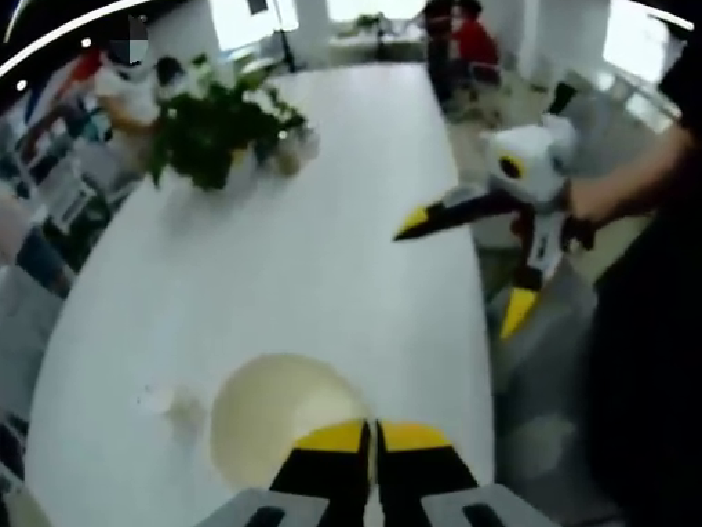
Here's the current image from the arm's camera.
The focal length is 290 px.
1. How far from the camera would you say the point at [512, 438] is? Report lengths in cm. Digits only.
30.2
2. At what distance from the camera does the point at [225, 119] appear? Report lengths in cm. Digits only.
56.5
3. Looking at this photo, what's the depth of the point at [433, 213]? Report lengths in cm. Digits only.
30.0
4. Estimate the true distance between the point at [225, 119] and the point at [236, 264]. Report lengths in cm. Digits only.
33.3
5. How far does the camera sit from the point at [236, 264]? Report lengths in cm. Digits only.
57.6
